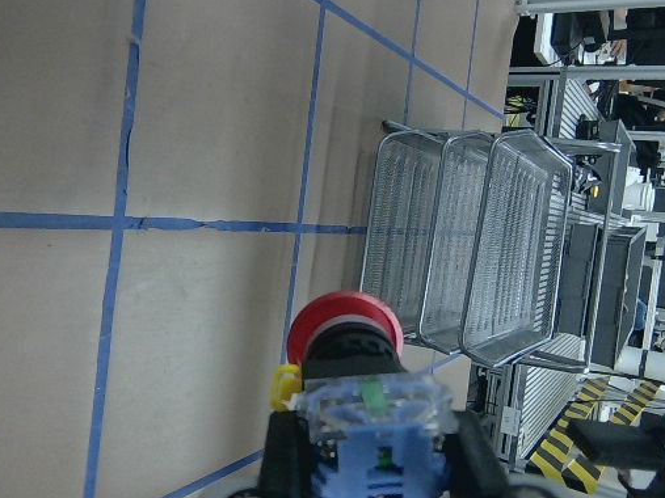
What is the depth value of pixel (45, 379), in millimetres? 407mm
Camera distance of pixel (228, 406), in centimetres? 58.6cm
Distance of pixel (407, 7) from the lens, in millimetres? 789mm
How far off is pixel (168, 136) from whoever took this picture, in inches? 18.4in
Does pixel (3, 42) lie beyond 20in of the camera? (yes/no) no
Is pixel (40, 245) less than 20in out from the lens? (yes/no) yes
